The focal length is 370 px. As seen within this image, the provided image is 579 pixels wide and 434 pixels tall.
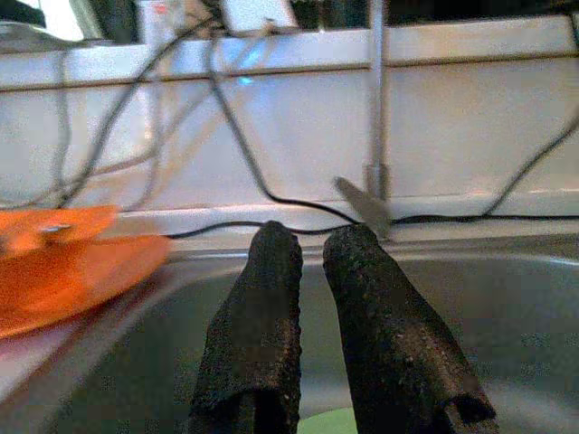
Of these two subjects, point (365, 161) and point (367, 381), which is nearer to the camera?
point (367, 381)

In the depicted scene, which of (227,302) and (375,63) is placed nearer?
(227,302)

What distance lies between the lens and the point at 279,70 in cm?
42.3

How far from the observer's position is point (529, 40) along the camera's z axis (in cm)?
39.4

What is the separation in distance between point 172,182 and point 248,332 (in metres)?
0.436

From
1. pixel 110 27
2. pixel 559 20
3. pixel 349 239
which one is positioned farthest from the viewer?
pixel 110 27

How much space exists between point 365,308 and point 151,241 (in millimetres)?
373

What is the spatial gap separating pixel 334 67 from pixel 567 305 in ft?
1.163

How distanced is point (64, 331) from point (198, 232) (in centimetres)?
20.9

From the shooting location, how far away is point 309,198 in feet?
1.562

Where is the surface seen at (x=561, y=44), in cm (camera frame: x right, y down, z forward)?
(30.1, -18.4, 39.6)

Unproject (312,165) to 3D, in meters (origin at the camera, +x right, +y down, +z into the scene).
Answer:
(0.031, -0.060, 0.463)

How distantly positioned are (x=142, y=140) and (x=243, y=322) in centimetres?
43.2

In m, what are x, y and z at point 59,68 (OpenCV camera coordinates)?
(-0.269, -0.170, 0.425)

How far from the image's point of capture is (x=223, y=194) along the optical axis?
0.478 metres

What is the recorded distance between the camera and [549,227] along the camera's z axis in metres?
0.439

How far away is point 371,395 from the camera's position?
0.065 metres

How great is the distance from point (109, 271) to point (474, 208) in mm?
437

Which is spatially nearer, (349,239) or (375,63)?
(349,239)

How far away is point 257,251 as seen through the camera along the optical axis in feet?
0.295

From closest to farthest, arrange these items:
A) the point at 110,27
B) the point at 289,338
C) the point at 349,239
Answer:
the point at 289,338 → the point at 349,239 → the point at 110,27

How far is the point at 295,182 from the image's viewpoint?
1.541ft

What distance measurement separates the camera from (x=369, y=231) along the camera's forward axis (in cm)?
9.8
